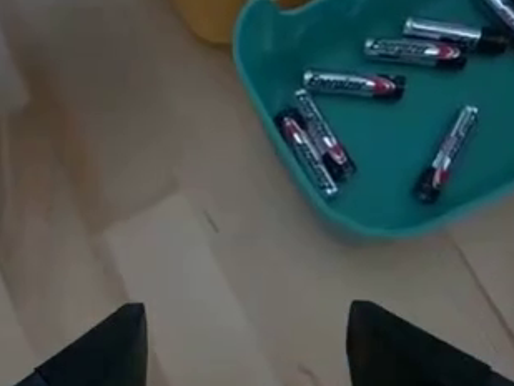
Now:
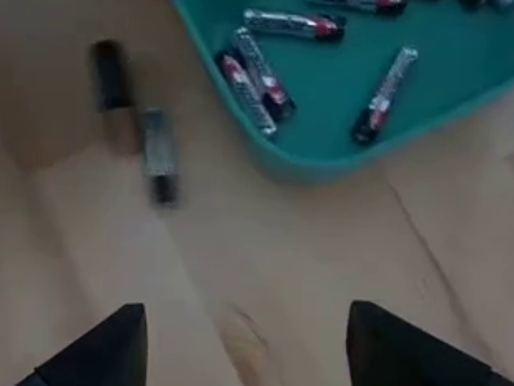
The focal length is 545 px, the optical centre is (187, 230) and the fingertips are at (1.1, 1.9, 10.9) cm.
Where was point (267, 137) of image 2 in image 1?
[328, 198]
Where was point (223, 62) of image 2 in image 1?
[283, 123]
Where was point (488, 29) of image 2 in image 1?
out of view
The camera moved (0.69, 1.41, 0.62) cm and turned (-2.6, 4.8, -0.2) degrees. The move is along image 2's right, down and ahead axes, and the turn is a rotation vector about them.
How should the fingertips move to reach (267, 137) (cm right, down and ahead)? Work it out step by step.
In image 1: (328, 198)
Lens distortion: small
Without the rotation = (328, 198) rotated by (2.6, -4.8, 0.2) degrees = (281, 174)
Shift in y = 174 - 137 = 37 px
Pixels from centre = 174 - 230 = -56 px
Depth = (focal length * move down - pixels from centre * move ahead) / shift = (545 * 1.41 - (-56) * 0.62) / 37 = (768.45 - (-34.72)) / 37 = 803.17 / 37 = 21.7 cm
Right of the camera = (x - centre x) * depth / focal length = (267 - 187) * 21.7 / 545 = 3.2 cm
Down from the camera = (y - centre y) * depth / focal length = (137 - 230) * 21.7 / 545 = -3.7 cm
Offset = (right, down, depth) - fingertips = (3.2, -3.7, 21.7) - (1.1, 1.9, 10.9) = (2.1, -5.6, 10.8) cm
Would closing now pinch that exact spot? no
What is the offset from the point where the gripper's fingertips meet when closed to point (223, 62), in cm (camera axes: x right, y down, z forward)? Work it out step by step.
In image 1: (283, 123)
Lens distortion: small
Without the rotation = (283, 123) rotated by (2.6, -4.8, 0.2) degrees = (238, 99)
Shift in y = 99 - 62 = 37 px
Pixels from centre = 99 - 230 = -131 px
Depth = (focal length * move down - pixels from centre * move ahead) / shift = (545 * 1.41 - (-131) * 0.62) / 37 = (768.45 - (-81.22)) / 37 = 849.67 / 37 = 23.0 cm
Right of the camera = (x - centre x) * depth / focal length = (223 - 187) * 23.0 / 545 = 1.5 cm
Down from the camera = (y - centre y) * depth / focal length = (62 - 230) * 23.0 / 545 = -7.1 cm
Offset = (right, down, depth) - fingertips = (1.5, -7.1, 23.0) - (1.1, 1.9, 10.9) = (0.4, -9.0, 12.1) cm
Would closing now pinch that exact spot? no
